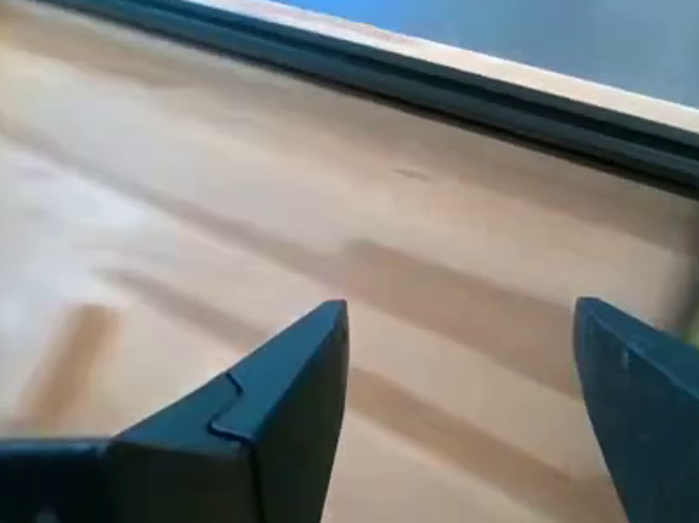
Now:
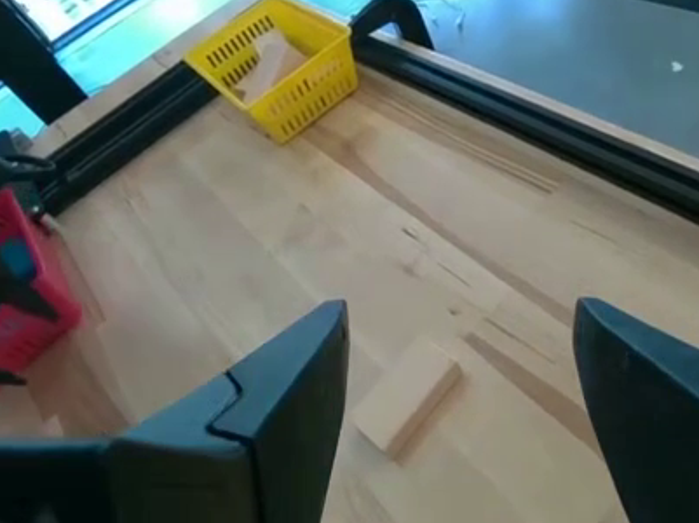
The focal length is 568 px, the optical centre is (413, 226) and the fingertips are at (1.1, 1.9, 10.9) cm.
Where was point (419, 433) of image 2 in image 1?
[64, 389]
